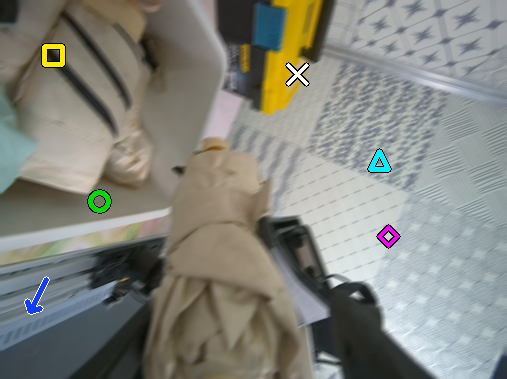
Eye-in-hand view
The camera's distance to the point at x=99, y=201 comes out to 21.2 centimetres.
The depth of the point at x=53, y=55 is 15.1 centimetres.
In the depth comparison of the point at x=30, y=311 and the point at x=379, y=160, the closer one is the point at x=30, y=311.
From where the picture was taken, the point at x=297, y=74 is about 53.1 centimetres away.
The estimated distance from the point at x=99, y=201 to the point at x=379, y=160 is 74.7 centimetres.
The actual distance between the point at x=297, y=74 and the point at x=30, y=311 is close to 66.1 centimetres.
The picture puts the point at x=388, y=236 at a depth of 66.9 centimetres.
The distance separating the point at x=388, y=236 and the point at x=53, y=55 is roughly 79.7 centimetres.
